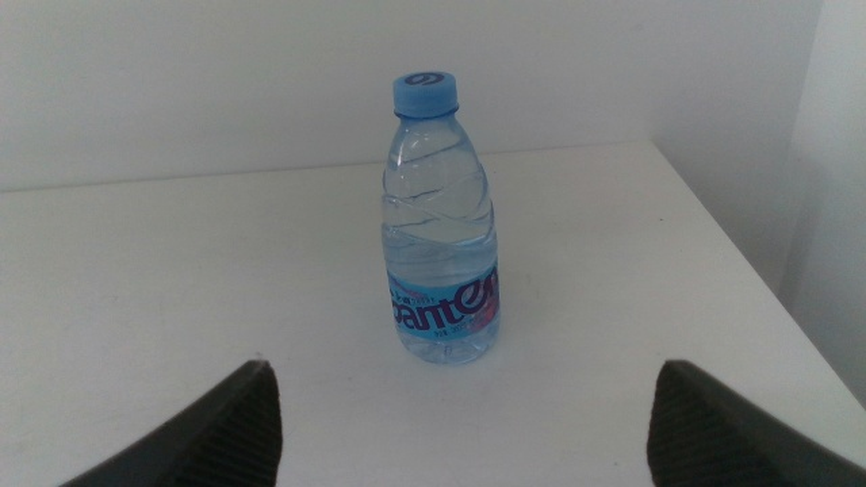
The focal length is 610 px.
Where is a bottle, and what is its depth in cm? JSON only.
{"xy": [437, 207], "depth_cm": 31.5}
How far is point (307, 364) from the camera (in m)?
0.376
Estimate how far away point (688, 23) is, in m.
0.579
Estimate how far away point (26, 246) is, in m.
0.532
